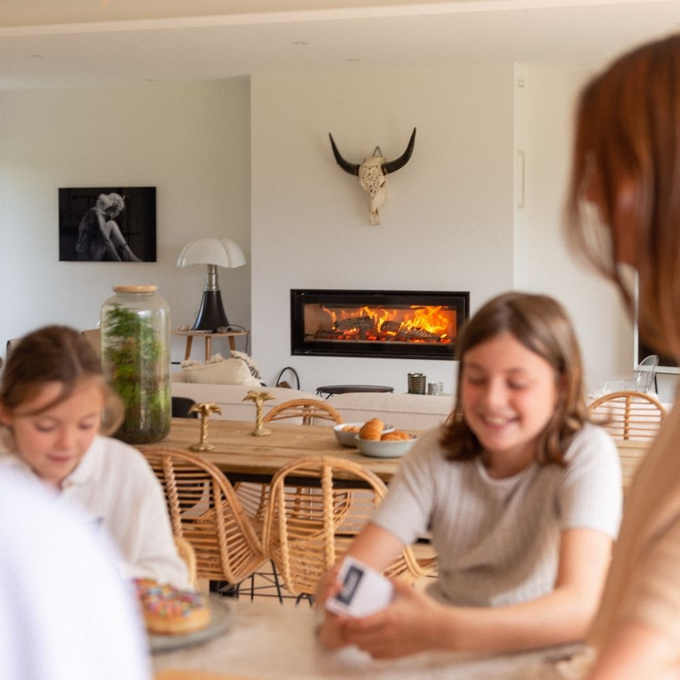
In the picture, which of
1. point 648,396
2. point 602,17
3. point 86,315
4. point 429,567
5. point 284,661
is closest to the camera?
point 284,661

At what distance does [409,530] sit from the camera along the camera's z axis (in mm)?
1582

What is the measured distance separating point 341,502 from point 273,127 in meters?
4.75

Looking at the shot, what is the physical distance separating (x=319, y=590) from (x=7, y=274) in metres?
8.15

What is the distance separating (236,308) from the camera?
27.6 ft

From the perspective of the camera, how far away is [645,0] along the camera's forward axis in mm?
5418

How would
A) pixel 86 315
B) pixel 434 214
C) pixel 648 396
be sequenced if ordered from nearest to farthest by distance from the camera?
1. pixel 648 396
2. pixel 434 214
3. pixel 86 315

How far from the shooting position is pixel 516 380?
1519 mm

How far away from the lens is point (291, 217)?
765cm

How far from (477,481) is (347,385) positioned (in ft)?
19.7

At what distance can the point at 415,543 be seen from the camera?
4379mm

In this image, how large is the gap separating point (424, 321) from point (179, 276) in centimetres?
229

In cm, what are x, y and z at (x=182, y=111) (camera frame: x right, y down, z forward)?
(-133, -193, 841)

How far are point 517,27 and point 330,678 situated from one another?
5482mm

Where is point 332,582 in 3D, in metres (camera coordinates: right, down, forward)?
(-0.01, 0.35, 1.42)

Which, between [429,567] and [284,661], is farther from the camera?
[429,567]

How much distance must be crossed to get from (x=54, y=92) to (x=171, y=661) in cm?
826

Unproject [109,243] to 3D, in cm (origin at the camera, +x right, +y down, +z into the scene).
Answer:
(-199, -84, 859)

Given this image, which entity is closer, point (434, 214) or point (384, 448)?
point (384, 448)

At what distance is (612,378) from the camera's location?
7527mm

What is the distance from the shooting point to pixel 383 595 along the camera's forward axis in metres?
1.32

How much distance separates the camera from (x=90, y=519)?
5.29ft

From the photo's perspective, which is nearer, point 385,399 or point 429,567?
point 429,567
